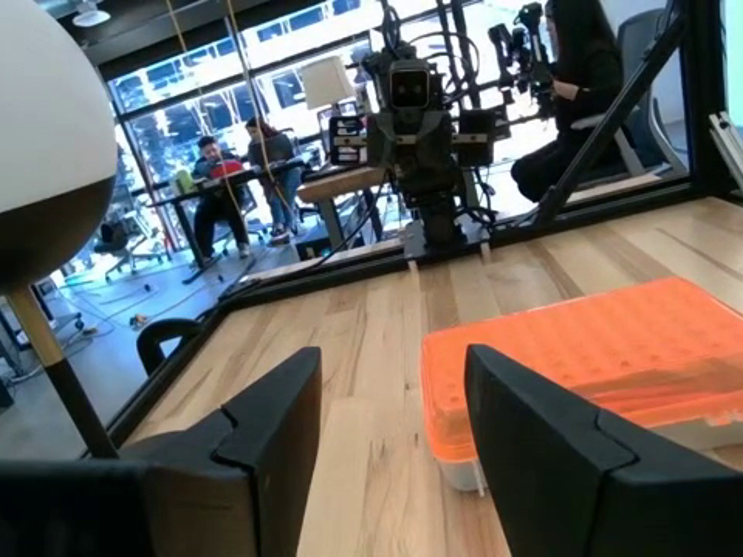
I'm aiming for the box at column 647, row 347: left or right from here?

right

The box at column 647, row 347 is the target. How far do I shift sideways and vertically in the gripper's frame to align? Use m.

Shift 0.169 metres to the right and 0.083 metres down.

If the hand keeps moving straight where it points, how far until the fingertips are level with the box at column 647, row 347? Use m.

0.173 metres along the approach axis.

